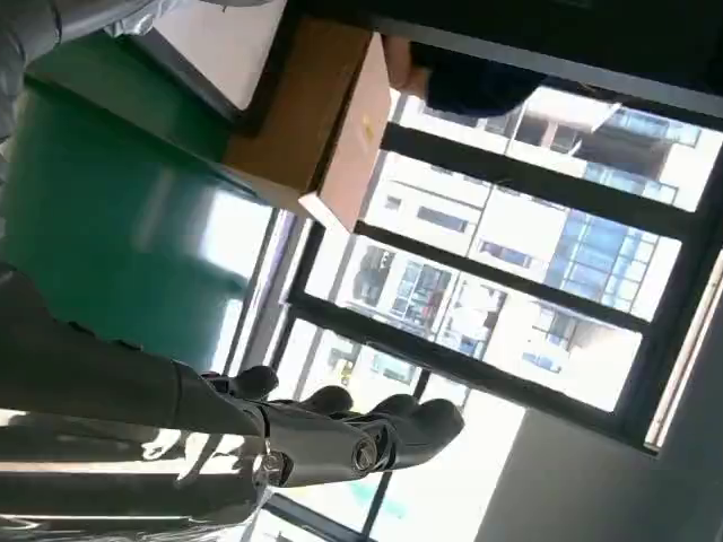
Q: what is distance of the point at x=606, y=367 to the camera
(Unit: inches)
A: The z-distance from the camera to the point at x=606, y=367 is 106.7 in.
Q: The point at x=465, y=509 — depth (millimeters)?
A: In this image, the depth of the point at x=465, y=509 is roughly 2675 mm.
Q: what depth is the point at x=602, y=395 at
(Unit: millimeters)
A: Looking through the camera, the point at x=602, y=395 is about 2699 mm away.
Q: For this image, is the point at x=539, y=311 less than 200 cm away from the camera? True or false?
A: false
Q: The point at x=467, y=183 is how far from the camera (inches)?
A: In camera coordinates, the point at x=467, y=183 has a depth of 117.3 in.
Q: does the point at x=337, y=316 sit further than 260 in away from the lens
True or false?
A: false
